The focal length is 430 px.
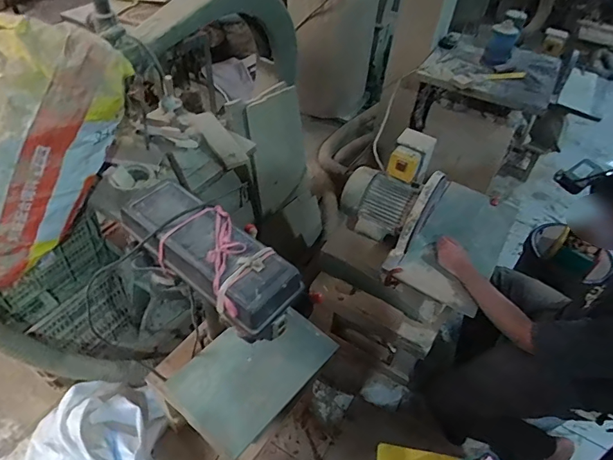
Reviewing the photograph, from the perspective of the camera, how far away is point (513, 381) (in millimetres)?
1062

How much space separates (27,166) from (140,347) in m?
0.929

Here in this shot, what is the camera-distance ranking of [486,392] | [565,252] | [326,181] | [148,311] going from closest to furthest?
[486,392], [565,252], [148,311], [326,181]

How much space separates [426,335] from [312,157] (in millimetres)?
1315

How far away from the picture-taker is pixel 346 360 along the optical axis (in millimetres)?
1596

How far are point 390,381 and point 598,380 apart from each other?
740 mm

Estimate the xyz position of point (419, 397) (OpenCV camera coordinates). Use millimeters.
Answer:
(406, 599, 1529)

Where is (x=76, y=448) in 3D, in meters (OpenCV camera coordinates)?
(-0.634, 0.604, 1.179)

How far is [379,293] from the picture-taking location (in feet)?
4.754

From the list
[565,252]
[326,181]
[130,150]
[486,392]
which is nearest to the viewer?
[486,392]

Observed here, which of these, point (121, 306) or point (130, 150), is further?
point (121, 306)

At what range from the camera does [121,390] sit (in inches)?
55.68

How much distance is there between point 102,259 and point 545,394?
1418 mm

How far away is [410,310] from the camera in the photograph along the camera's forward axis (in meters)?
1.395

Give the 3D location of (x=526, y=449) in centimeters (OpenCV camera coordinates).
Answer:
(67.9, 67.7, 131.7)

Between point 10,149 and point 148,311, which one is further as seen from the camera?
point 148,311

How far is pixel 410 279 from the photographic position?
118.5 cm

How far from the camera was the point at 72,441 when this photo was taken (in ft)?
3.888

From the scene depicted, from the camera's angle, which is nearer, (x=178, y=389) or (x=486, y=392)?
(x=178, y=389)

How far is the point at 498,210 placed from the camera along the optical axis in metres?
1.384

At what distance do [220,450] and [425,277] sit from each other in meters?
0.669

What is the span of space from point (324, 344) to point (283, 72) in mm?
1089

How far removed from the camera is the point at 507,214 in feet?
4.651
